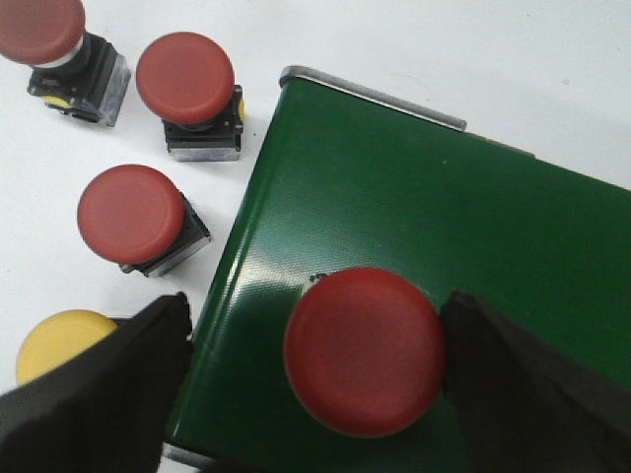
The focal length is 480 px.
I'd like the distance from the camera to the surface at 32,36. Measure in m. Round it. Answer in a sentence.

The estimated depth of the surface at 32,36 from the camera is 0.19 meters.

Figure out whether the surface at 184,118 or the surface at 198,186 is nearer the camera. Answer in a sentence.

Between the surface at 198,186 and the surface at 184,118, the lens is nearest to the surface at 184,118.

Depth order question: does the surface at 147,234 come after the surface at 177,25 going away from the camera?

no

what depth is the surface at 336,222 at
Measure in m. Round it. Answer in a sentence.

The surface at 336,222 lies at roughly 0.19 meters from the camera.

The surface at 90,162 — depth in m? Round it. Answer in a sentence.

From where the picture was taken, the surface at 90,162 is about 0.26 meters away.

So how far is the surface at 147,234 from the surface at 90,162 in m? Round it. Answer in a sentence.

Measured in 3D, the distance from the surface at 147,234 to the surface at 90,162 is 0.10 meters.

